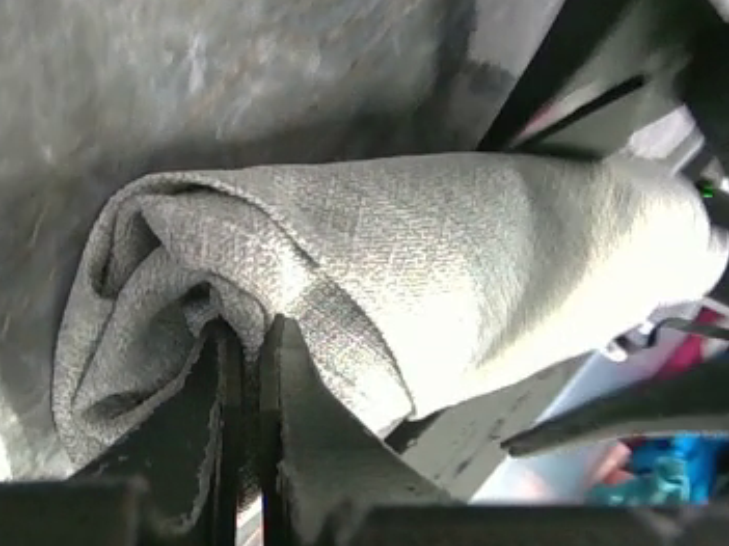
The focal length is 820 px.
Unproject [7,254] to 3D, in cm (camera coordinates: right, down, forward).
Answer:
(-5.4, -0.3, 11.9)

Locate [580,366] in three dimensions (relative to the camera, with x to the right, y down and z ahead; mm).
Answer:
(129, 56, 514)

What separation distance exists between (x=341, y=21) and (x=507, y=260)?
0.067 metres

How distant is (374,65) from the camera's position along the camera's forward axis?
17.8 cm

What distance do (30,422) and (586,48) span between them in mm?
139

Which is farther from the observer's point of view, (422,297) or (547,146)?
(547,146)

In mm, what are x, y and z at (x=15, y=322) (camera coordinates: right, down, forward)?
(-56, 8, 127)

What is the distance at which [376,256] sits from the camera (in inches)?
6.22

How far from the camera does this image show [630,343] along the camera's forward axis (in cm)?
53.5

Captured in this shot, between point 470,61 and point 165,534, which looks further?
point 470,61

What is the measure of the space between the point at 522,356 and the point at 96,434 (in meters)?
0.111

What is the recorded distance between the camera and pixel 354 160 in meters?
0.174

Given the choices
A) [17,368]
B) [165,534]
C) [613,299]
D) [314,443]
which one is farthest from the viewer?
[613,299]

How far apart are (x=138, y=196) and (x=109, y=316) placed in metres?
0.022

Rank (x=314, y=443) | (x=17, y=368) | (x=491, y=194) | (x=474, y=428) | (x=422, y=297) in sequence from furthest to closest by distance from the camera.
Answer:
(x=474, y=428) → (x=491, y=194) → (x=422, y=297) → (x=17, y=368) → (x=314, y=443)

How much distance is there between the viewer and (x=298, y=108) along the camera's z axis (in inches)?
6.41

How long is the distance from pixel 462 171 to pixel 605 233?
2.11 inches

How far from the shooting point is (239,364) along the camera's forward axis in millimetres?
119

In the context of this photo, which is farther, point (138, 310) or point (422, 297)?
point (422, 297)

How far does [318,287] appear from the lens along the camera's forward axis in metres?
0.150

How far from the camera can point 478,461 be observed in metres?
0.419

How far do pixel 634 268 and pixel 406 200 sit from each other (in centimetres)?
9.3

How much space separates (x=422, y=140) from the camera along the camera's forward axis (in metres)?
0.214
